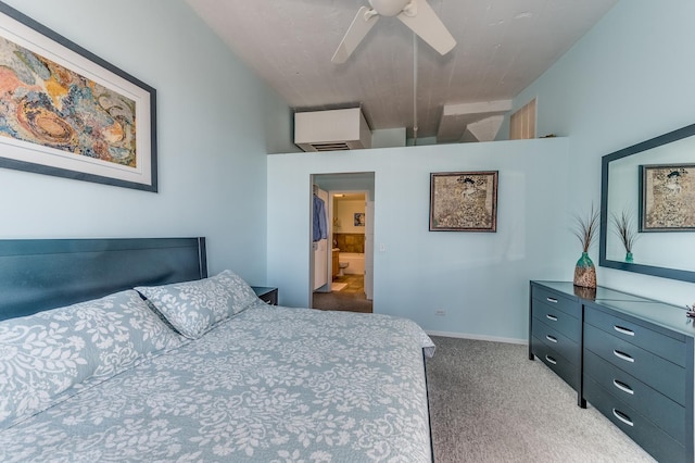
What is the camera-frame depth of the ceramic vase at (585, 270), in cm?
239.8
